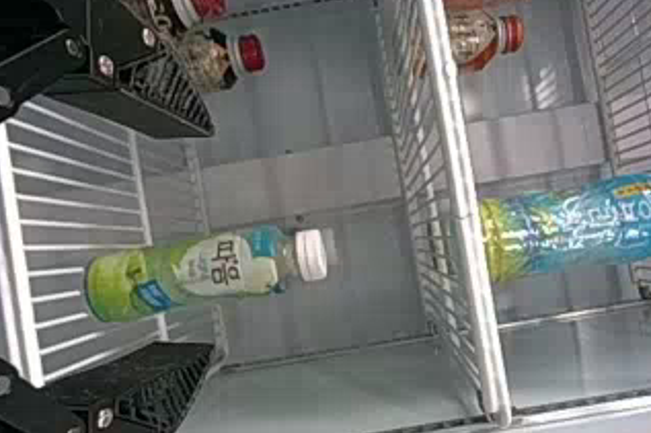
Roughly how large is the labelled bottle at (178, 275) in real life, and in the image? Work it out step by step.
Physical size ≈ 17.9 cm
Edges: (88, 293), (323, 248)
Apparent size = √((323 - 88)² + (293 - 248)²) = 239 px
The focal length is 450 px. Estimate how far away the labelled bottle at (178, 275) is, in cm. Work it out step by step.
Distance from the camera = focal length · physical size / apparent size = 450 · 17.9 / 239 = 33.7 cm
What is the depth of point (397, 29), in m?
0.465
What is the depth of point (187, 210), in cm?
59.9
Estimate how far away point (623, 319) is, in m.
0.525
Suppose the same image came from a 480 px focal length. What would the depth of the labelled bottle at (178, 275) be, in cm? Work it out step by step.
Distance from the camera = focal length · physical size / apparent size = 480 · 17.9 / 239 = 35.9 cm
